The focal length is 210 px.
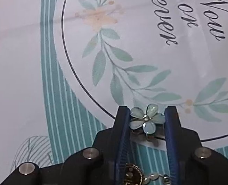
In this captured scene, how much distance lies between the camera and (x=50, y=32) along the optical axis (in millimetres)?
151

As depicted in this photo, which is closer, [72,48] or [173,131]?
[173,131]

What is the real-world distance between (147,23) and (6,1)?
0.12 metres

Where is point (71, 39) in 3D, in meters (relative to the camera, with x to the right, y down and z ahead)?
(-0.031, -0.037, 0.149)

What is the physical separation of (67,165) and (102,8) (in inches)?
4.55

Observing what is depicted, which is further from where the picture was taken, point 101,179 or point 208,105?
point 208,105

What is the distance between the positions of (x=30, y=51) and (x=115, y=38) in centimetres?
6.5

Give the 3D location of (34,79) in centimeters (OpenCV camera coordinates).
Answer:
(-5.8, -0.7, 14.7)

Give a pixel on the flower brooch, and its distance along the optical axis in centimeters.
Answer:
[147, 121], 13.0 centimeters

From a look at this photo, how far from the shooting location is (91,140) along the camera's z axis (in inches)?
5.45

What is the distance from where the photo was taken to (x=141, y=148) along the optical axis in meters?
0.14

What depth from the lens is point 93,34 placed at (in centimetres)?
14.8

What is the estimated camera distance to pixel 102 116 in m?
0.14

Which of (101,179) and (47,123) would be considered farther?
(47,123)

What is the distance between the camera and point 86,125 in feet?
0.46

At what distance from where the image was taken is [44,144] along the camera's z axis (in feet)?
0.46

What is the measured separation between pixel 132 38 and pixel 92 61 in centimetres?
3.2

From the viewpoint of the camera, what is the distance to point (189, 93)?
0.448ft
